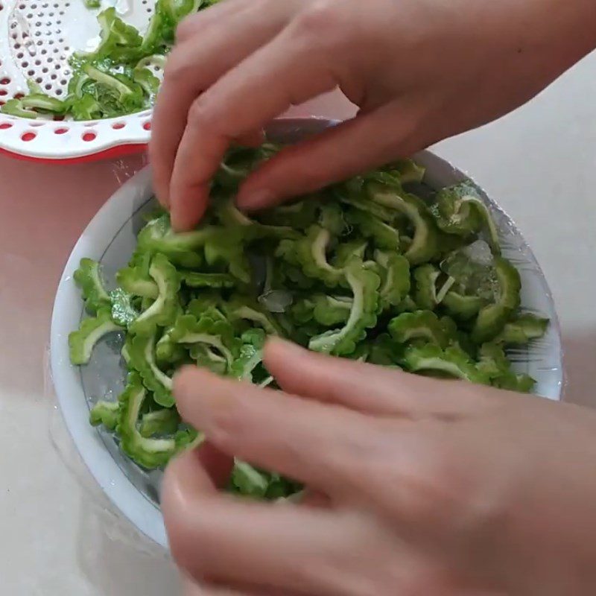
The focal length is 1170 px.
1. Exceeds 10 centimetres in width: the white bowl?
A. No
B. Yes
B
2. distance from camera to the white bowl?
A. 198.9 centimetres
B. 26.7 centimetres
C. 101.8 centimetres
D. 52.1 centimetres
D
